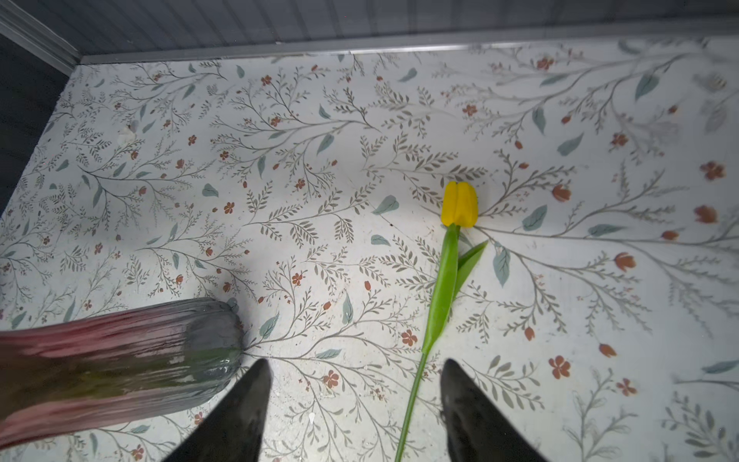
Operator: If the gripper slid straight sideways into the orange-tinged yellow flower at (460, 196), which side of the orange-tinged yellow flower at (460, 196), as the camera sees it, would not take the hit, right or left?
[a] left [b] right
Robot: [b]
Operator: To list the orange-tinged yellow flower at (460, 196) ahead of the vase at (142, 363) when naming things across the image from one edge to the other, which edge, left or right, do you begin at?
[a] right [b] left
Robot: [a]
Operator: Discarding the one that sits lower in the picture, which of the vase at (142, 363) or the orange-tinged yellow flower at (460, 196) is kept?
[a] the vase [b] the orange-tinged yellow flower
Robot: [b]
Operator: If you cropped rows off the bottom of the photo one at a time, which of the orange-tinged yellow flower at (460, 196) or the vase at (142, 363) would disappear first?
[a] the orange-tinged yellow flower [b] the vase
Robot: [b]
